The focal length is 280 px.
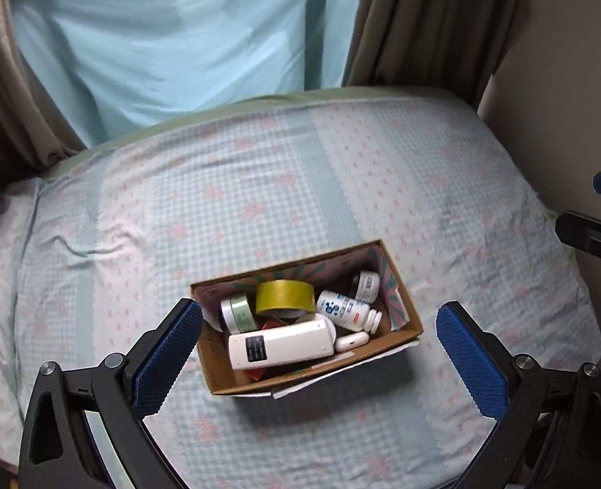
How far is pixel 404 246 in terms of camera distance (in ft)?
1.772

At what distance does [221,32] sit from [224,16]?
0.063 m

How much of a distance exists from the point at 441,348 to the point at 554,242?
1.503ft

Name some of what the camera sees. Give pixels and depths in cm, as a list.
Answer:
- white pill bottle (347, 309): 44.1 cm
- blue checked sheet (275, 198): 59.6 cm
- small dark bottle (366, 285): 45.4 cm
- green-lidded jar (238, 314): 42.5 cm
- white earbud case (351, 342): 42.4 cm
- yellow tape roll (285, 295): 41.7 cm

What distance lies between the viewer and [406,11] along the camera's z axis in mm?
569

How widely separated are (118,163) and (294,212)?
541 mm

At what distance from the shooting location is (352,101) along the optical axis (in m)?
0.739

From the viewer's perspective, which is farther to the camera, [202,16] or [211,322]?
[202,16]

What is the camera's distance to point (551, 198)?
2.170 feet

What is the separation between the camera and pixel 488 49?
2.086ft

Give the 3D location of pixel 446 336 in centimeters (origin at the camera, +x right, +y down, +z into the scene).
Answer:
(5.8, 3.8, 9.6)

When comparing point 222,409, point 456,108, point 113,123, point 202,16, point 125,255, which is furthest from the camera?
point 113,123

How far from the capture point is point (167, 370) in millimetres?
83

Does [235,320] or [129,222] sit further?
[129,222]

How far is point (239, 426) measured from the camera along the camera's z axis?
39.4 cm

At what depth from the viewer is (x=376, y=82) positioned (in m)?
0.837

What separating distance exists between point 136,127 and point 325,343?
1086 mm

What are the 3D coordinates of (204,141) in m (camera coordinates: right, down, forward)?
(-0.261, -0.270, 0.675)
